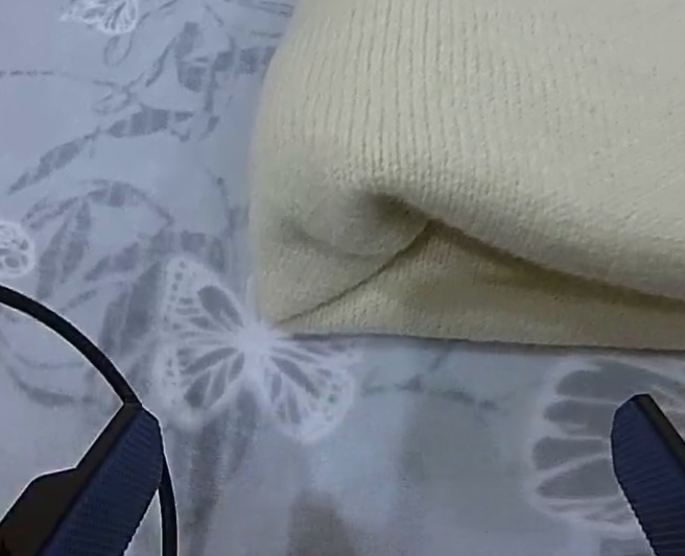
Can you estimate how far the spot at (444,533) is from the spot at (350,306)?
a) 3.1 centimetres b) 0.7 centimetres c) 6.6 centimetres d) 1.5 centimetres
c

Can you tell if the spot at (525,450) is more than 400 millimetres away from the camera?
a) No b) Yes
a

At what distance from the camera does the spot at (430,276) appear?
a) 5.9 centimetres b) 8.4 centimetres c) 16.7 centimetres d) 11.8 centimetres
c

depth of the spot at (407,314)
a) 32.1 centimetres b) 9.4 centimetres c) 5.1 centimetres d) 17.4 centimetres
d

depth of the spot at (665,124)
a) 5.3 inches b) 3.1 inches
a

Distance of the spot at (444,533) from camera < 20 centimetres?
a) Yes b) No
a

